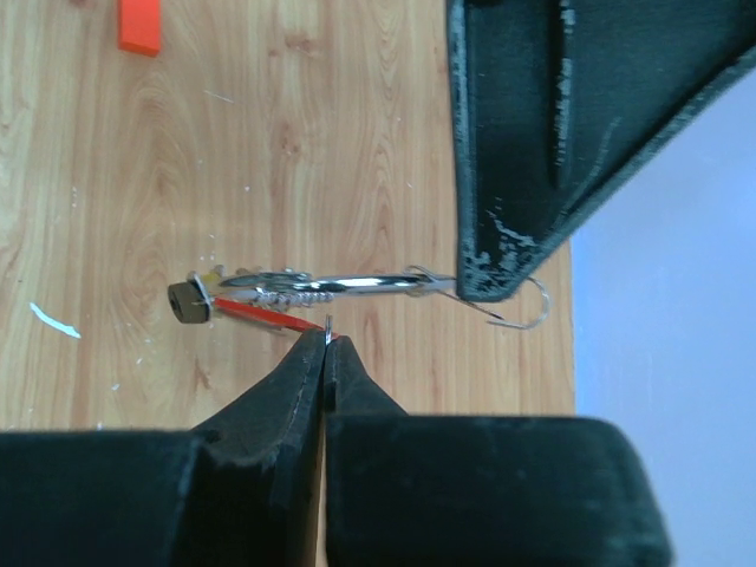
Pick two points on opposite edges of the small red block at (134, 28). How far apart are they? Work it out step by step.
True span ~ 2.5 cm
Endpoints: (119, 28), (160, 28)
Span in the image = 160 - 119 = 41 px
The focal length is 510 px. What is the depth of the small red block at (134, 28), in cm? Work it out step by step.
Distance = focal length * true span / span in the image = 510 * 2.5 / 41 = 31.1 cm
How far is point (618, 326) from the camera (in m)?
0.62
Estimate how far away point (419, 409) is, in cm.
48.5
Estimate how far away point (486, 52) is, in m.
0.11
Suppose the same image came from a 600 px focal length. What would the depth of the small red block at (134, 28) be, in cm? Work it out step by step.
Distance = focal length * true span / span in the image = 600 * 2.5 / 41 = 36.6 cm
